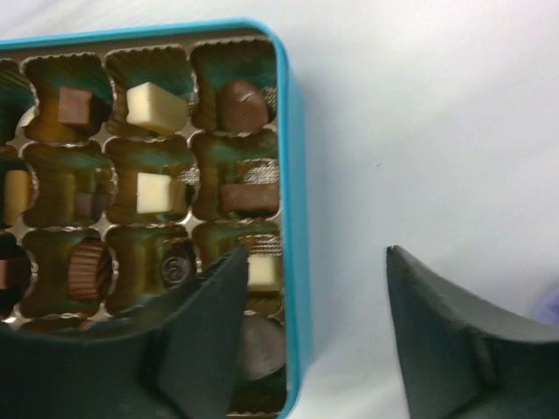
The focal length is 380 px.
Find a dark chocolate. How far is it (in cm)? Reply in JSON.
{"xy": [241, 102], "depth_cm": 19.2}
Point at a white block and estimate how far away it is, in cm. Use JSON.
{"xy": [156, 108], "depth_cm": 19.5}
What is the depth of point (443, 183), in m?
0.215
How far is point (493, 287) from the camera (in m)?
0.208
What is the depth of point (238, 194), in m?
0.192
